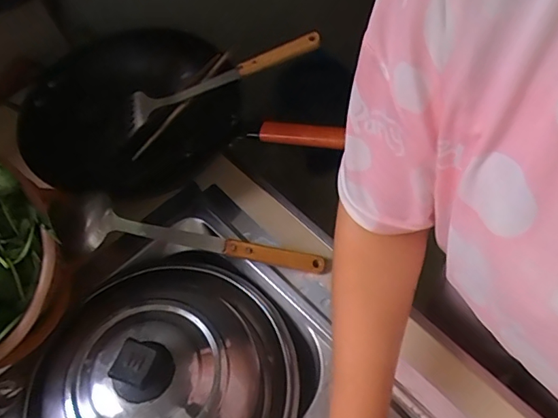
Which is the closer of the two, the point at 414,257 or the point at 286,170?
the point at 414,257

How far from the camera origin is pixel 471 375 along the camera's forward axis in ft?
1.884

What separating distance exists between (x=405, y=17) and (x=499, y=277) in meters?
0.187

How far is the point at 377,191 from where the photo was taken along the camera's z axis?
403 mm

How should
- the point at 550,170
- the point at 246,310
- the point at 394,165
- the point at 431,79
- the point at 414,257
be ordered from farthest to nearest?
the point at 246,310 > the point at 414,257 > the point at 394,165 > the point at 431,79 > the point at 550,170

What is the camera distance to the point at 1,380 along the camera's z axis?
0.588 metres

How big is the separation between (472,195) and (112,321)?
1.400 ft

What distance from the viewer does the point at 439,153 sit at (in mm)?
318

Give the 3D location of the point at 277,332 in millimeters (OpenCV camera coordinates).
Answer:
(-1, 156, 616)

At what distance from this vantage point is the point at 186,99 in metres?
0.726

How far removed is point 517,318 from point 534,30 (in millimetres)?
207

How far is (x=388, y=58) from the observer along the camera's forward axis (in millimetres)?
320

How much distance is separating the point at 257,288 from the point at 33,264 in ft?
0.887

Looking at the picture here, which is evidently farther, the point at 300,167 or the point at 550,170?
the point at 300,167

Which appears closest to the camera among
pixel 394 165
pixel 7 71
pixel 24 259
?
pixel 394 165

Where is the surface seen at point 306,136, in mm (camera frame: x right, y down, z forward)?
(35, -93, 621)

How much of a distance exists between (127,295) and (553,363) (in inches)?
18.99

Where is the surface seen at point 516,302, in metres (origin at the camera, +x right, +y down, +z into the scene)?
(0.164, 0.064, 0.335)

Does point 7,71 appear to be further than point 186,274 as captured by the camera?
Yes

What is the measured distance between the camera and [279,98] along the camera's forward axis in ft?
3.562

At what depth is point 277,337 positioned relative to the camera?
613 mm

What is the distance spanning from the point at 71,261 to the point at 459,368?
485 millimetres

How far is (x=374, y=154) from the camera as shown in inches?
15.15
